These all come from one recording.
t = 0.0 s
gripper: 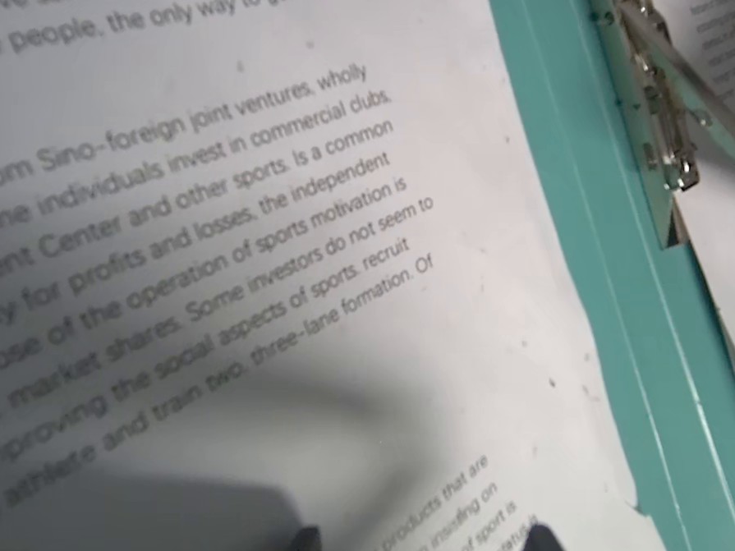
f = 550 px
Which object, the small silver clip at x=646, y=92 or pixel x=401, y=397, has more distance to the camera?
The small silver clip at x=646, y=92.
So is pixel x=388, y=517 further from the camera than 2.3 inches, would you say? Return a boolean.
True
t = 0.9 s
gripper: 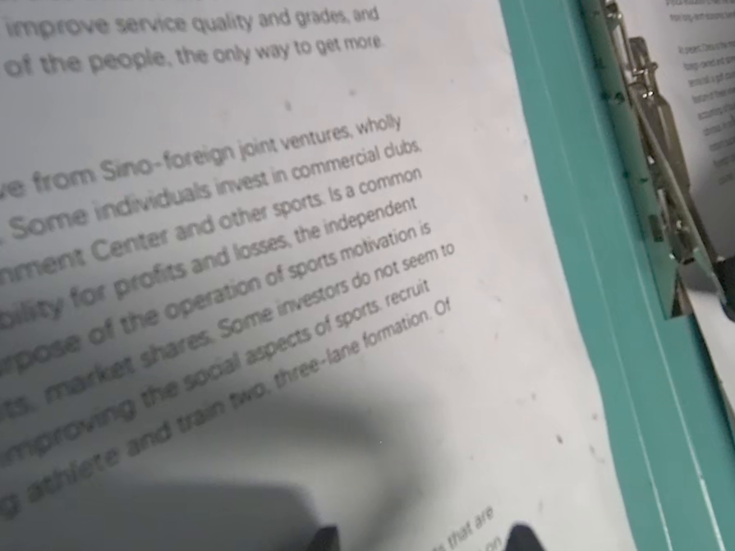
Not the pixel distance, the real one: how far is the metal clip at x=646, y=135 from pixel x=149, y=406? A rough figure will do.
Approximately 6 inches.
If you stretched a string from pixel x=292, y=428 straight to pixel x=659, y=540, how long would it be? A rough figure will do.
Approximately 4 inches.
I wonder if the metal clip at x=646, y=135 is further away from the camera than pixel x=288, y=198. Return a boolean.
True
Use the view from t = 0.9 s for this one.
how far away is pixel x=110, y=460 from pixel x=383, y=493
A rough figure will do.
Approximately 2 inches.
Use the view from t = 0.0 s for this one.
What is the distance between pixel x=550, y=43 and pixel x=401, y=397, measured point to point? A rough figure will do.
Approximately 4 inches.
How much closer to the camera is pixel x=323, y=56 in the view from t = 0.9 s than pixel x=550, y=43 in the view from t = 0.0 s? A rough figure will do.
1 inch.
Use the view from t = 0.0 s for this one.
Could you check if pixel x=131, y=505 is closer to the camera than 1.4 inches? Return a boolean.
False
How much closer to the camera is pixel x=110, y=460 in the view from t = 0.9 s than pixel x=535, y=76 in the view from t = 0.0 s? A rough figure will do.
2 inches.
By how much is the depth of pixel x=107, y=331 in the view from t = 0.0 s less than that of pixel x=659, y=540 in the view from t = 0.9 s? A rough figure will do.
2 inches.
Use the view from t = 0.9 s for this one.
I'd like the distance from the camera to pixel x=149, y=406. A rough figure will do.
Approximately 4 inches.
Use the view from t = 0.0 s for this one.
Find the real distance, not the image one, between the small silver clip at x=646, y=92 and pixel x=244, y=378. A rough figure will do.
Approximately 5 inches.
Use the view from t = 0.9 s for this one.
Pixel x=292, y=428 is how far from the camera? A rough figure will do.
Approximately 4 inches.
